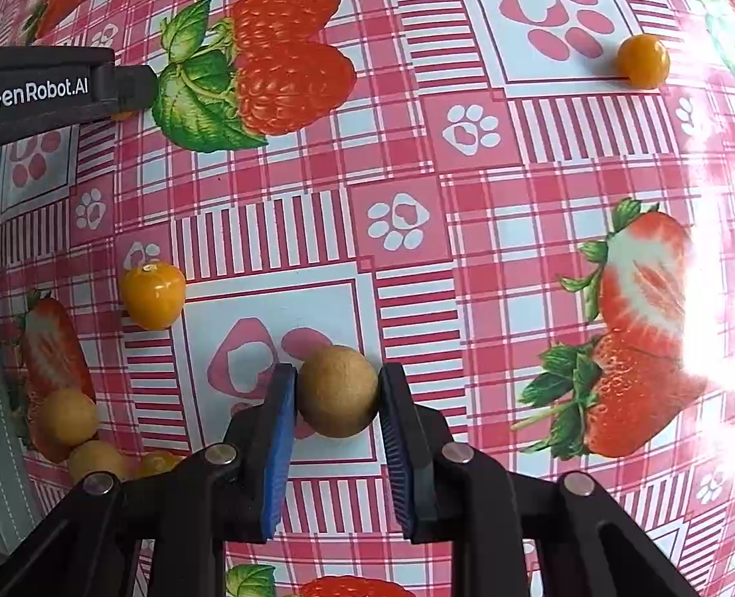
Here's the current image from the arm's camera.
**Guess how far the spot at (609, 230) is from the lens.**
Roughly 11.9 centimetres

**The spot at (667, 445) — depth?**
Roughly 11.7 centimetres

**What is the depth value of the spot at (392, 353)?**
Roughly 12.9 centimetres

